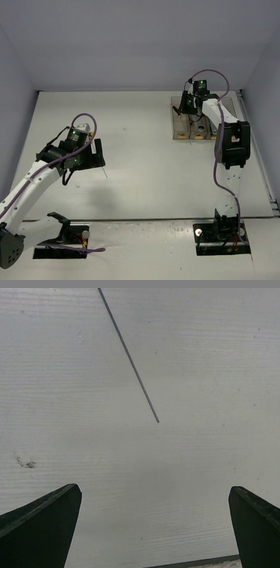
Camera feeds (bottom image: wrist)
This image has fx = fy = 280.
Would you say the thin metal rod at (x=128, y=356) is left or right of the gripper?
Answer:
left
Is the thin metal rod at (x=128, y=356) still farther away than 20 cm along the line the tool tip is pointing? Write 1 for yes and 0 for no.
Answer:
0
